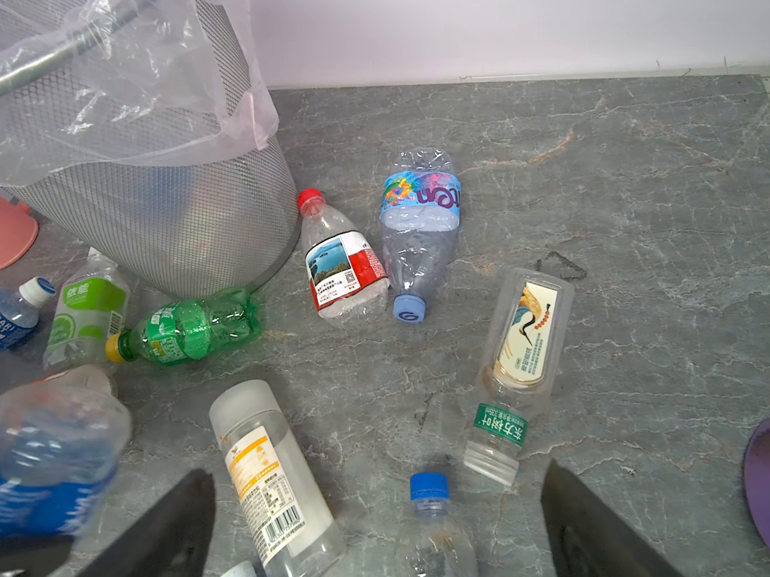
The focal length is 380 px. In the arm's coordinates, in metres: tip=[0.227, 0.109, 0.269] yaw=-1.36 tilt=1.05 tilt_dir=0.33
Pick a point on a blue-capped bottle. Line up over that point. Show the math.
Blue-capped bottle: at (434, 540)
Spot straight below the gripper: (434, 525)
Gap right in the image: about -0.001 m
Gap up in the image: about -0.008 m
Image right, in the arm's axes = (cos(yaw), sin(yaw)) = (cos(-1.36), sin(-1.36)) = (0.209, -0.978)
Image up, in the arm's axes = (-sin(yaw), cos(yaw)) = (0.978, 0.209)
Move = gap right * image right + gap up * image up = -0.001 * (0.209, -0.978) + (-0.008) * (0.978, 0.209) = (-0.008, -0.001) m
Goal = tip + move = (0.227, 0.109) + (-0.008, -0.001) = (0.219, 0.108) m
Length of the move = sqrt((-0.008)^2 + (-0.001)^2) = 0.008 m
Already lined up (within 0.02 m)? 0.008 < 0.02, so yes
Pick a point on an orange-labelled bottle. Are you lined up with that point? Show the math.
Orange-labelled bottle: at (276, 486)
Spot straight below the gripper: (434, 525)
Gap right in the image: about -0.118 m
Gap up in the image: about 0.022 m
Image right, in the arm's axes = (cos(yaw), sin(yaw)) = (cos(-1.36), sin(-1.36)) = (0.209, -0.978)
Image up, in the arm's axes = (-sin(yaw), cos(yaw)) = (0.978, 0.209)
Move = gap right * image right + gap up * image up = -0.118 * (0.209, -0.978) + 0.022 * (0.978, 0.209) = (-0.003, 0.120) m
Goal = tip + move = (0.227, 0.109) + (-0.003, 0.120) = (0.224, 0.229) m
Length of the move = sqrt((-0.003)^2 + 0.120^2) = 0.120 m
Lined up (within 0.02 m)? 0.120 >= 0.02, so no
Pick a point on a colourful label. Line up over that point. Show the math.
Colourful label: at (420, 224)
Spot straight below the gripper: (434, 525)
Gap right in the image: about 0.004 m
Gap up in the image: about 0.255 m
Image right, in the arm's axes = (cos(yaw), sin(yaw)) = (cos(-1.36), sin(-1.36)) = (0.209, -0.978)
Image up, in the arm's axes = (-sin(yaw), cos(yaw)) = (0.978, 0.209)
Move = gap right * image right + gap up * image up = 0.004 * (0.209, -0.978) + 0.255 * (0.978, 0.209) = (0.250, 0.049) m
Goal = tip + move = (0.227, 0.109) + (0.250, 0.049) = (0.477, 0.158) m
Length of the move = sqrt(0.250^2 + 0.049^2) = 0.255 m
Already lined up (within 0.02 m)? 0.255 >= 0.02, so no
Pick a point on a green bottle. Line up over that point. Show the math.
Green bottle: at (188, 330)
Spot straight below the gripper: (434, 525)
Gap right in the image: about -0.232 m
Gap up in the image: about 0.154 m
Image right, in the arm's axes = (cos(yaw), sin(yaw)) = (cos(-1.36), sin(-1.36)) = (0.209, -0.978)
Image up, in the arm's axes = (-sin(yaw), cos(yaw)) = (0.978, 0.209)
Move = gap right * image right + gap up * image up = -0.232 * (0.209, -0.978) + 0.154 * (0.978, 0.209) = (0.102, 0.259) m
Goal = tip + move = (0.227, 0.109) + (0.102, 0.259) = (0.329, 0.368) m
Length of the move = sqrt(0.102^2 + 0.259^2) = 0.278 m
Already lined up (within 0.02 m)? 0.278 >= 0.02, so no
